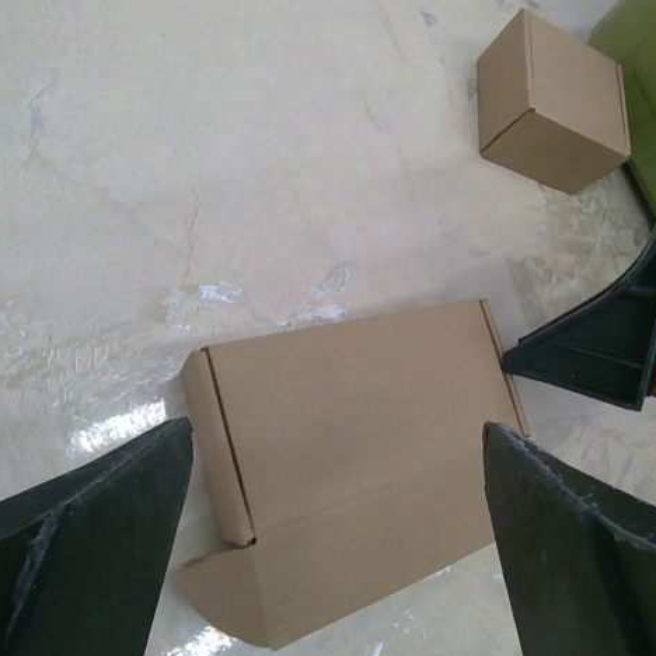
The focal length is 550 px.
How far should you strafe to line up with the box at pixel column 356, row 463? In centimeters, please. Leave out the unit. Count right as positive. 0.4
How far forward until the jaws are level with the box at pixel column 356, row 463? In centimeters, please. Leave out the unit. 5.5
